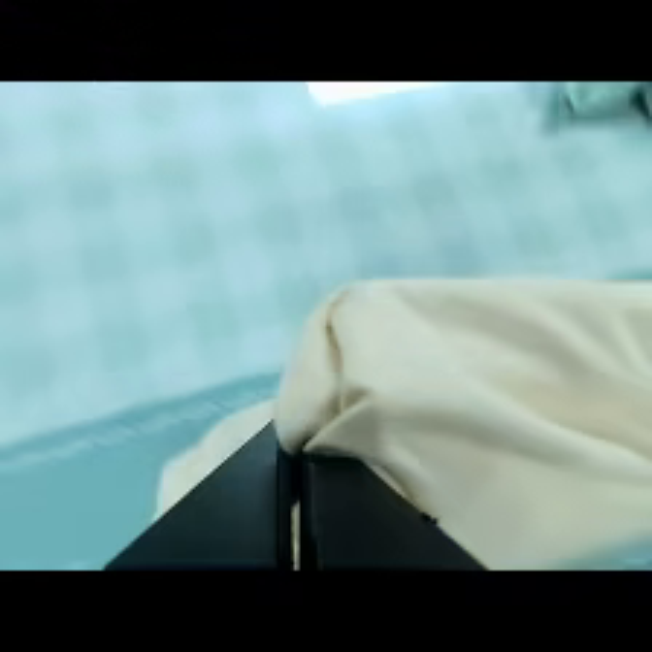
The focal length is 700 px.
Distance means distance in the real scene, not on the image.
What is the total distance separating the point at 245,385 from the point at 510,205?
1.015 feet

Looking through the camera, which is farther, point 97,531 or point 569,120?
point 569,120

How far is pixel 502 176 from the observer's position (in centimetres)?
67.5

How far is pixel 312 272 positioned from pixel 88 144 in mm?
232

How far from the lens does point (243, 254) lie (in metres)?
0.613

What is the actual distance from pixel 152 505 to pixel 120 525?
2.7 cm

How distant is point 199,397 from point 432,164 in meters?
0.315

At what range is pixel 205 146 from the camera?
644 millimetres

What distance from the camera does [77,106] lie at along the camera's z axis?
0.639 metres

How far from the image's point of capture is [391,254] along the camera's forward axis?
633 millimetres

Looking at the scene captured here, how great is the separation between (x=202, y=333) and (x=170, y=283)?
0.171 feet

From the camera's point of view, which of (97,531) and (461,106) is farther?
(461,106)

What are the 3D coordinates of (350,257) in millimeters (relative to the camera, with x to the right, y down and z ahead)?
(42, -71, 627)

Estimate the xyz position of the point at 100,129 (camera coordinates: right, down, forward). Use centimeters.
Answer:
(-18.5, -18.9, 63.5)

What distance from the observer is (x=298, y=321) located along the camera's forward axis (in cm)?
60.1

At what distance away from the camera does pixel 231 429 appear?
0.563m

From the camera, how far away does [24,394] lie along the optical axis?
1.809 ft

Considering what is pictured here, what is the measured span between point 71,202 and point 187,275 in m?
0.121

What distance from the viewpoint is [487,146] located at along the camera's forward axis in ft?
2.243

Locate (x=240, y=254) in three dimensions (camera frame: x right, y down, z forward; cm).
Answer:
(-5.6, -7.2, 61.3)
